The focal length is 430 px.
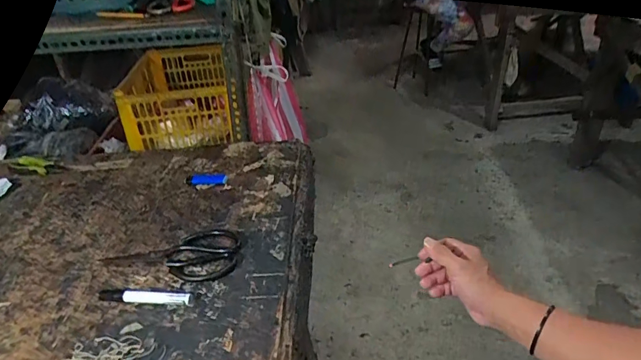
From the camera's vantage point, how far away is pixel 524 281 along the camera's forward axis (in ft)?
5.048

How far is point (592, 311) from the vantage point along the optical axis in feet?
4.752

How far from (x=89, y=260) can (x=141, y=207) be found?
0.143 metres

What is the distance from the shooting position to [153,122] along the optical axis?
1.045 m

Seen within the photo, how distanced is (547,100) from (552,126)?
142 mm

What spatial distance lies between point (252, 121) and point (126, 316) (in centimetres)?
55.5

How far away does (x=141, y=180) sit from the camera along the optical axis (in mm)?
865

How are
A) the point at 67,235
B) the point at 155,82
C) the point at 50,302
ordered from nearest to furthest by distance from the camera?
the point at 50,302 < the point at 67,235 < the point at 155,82

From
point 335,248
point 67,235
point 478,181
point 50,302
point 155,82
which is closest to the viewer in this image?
point 50,302

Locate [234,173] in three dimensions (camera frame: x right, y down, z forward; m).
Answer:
(-0.170, -0.012, 0.854)

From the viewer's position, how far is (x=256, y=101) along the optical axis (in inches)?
39.54

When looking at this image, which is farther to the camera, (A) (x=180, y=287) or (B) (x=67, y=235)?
(B) (x=67, y=235)

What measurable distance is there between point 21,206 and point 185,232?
0.362 m

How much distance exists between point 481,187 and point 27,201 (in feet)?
5.779

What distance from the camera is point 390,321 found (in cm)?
147.1

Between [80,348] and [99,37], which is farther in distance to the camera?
[99,37]

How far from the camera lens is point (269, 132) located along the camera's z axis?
106.6cm

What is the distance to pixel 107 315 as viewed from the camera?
1.918 ft

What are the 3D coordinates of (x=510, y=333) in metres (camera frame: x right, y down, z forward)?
(0.227, 0.183, 0.515)

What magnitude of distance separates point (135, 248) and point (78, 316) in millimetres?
130

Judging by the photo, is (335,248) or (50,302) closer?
(50,302)

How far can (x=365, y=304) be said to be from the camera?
1534 millimetres

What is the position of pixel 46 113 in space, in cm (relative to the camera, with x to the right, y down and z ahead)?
(-71.9, -17.5, 113.3)
